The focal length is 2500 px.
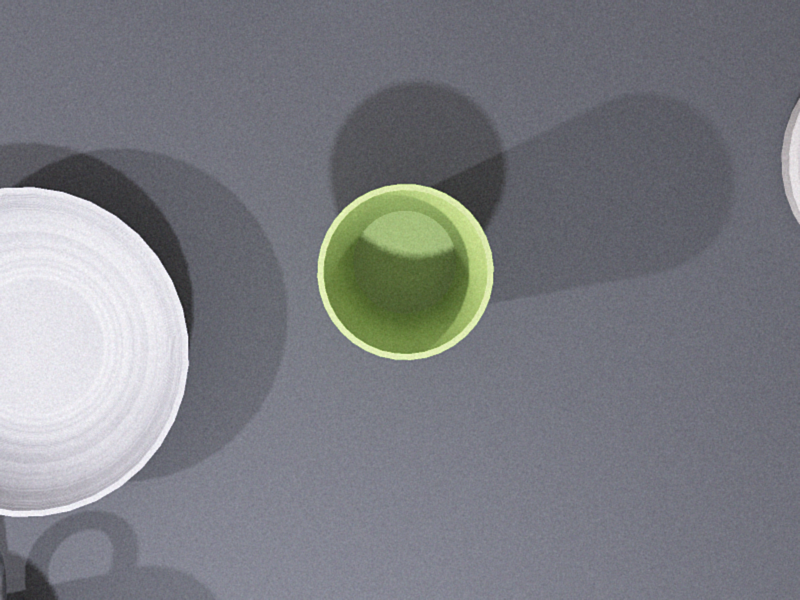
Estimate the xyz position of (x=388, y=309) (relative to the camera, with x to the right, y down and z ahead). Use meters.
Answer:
(-0.006, 0.005, 1.395)

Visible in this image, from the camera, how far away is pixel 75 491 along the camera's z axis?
136.5 cm

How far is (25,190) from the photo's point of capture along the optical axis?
4.410 feet

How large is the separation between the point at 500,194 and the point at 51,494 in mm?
299

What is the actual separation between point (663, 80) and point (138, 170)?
0.974 ft

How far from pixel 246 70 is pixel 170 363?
0.169 m

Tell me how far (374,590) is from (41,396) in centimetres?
21.7

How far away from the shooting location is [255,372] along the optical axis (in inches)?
55.17

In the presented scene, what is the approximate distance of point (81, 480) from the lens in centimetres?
137.2

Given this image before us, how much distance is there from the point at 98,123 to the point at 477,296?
246 mm

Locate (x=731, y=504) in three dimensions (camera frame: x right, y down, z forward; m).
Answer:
(0.187, 0.115, 1.406)

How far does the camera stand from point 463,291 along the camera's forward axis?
1349 mm

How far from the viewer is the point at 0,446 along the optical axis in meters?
1.391

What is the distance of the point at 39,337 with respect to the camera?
54.95 inches

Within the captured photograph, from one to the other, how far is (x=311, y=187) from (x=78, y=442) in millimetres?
192

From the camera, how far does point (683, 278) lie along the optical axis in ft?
4.587

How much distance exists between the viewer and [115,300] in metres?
1.391

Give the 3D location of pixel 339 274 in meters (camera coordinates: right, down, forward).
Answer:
(-0.032, -0.014, 1.340)
